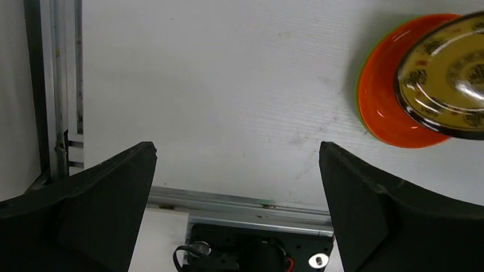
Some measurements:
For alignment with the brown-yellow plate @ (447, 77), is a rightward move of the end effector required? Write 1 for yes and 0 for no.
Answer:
1
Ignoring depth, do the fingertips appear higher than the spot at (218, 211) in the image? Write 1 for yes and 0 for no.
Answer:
1
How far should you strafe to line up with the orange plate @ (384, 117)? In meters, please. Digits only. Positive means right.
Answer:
0.162
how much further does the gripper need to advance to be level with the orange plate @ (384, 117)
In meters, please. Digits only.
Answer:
0.138
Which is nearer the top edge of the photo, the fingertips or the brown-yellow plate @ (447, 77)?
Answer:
the brown-yellow plate @ (447, 77)
